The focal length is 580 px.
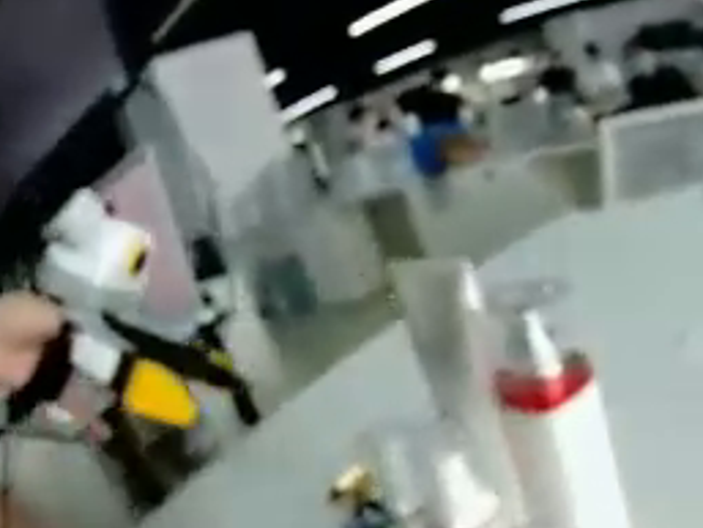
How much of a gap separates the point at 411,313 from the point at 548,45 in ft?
15.499

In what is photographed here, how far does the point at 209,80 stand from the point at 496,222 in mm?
2880

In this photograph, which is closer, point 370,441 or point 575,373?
point 575,373

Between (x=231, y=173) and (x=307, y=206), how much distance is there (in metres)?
0.846

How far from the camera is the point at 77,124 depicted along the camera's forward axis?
0.661m

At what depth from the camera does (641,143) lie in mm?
1607

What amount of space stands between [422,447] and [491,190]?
8.792 ft

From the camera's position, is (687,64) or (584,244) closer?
(584,244)

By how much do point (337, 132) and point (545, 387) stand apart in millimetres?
4936

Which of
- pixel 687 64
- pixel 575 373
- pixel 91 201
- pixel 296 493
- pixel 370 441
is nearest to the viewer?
pixel 575 373

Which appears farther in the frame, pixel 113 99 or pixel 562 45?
pixel 562 45

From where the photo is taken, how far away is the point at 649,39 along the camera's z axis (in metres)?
3.908

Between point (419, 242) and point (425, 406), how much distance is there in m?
2.715

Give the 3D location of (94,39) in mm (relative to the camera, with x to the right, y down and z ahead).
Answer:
(-299, -272, 586)

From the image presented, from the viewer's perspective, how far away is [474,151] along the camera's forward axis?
122.75 inches

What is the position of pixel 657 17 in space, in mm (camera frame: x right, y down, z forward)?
(2161, -2098, 3832)

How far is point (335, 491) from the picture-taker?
45.9cm

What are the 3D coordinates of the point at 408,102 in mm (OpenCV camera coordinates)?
(411, -1351, 4696)

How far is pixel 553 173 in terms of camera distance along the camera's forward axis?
2.576 m

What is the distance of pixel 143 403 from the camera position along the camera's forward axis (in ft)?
1.054

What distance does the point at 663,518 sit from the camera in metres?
0.273

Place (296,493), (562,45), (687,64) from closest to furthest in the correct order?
(296,493) → (687,64) → (562,45)

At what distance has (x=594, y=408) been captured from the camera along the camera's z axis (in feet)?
0.775
